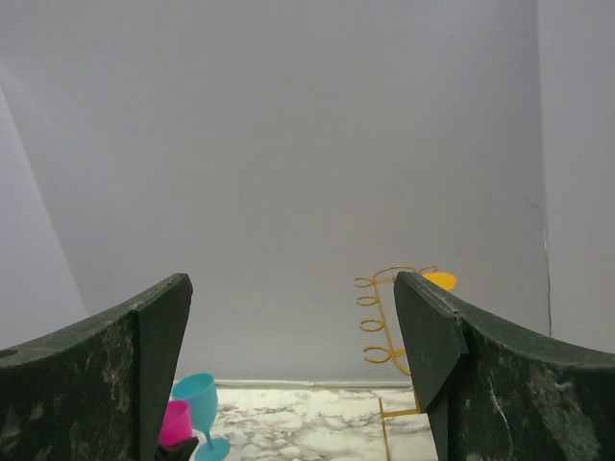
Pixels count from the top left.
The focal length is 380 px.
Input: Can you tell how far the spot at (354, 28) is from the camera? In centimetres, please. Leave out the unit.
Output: 72.1
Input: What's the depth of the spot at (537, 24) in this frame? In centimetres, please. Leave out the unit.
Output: 65.6
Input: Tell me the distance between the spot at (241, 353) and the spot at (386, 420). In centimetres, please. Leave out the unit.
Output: 41.2
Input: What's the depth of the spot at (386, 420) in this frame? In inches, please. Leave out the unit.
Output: 31.2
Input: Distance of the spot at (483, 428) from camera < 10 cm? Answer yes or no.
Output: Yes.
